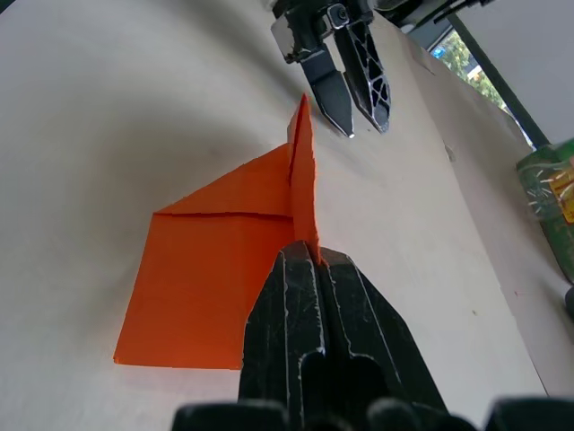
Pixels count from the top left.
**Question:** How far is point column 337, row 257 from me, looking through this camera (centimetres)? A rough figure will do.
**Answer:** It's roughly 8 cm from the lens.

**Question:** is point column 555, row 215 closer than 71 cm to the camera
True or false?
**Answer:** True

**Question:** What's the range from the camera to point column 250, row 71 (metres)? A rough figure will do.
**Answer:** Around 0.24 m.

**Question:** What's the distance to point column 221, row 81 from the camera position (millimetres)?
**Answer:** Looks like 220 mm.

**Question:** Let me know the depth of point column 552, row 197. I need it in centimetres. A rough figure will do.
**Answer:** Estimated at 44 cm.

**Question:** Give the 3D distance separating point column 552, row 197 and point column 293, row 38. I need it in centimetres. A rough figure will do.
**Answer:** Close to 41 cm.

